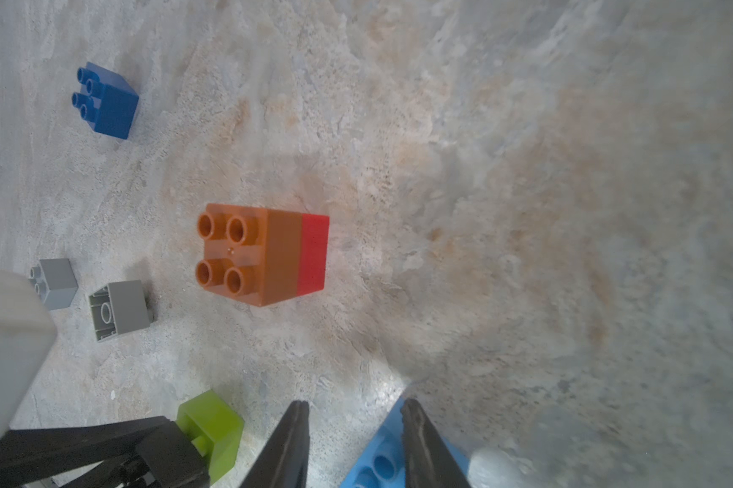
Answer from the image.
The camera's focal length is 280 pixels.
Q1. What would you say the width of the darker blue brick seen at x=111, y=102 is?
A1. approx. 4.2 centimetres

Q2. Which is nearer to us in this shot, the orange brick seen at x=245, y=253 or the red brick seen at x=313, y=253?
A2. the orange brick

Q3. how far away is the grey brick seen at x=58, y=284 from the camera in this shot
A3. approx. 25.5 centimetres

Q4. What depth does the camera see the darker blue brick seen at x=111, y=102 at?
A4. approx. 19.3 centimetres

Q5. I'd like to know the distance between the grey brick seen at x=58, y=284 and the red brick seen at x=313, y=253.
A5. approx. 28.3 centimetres

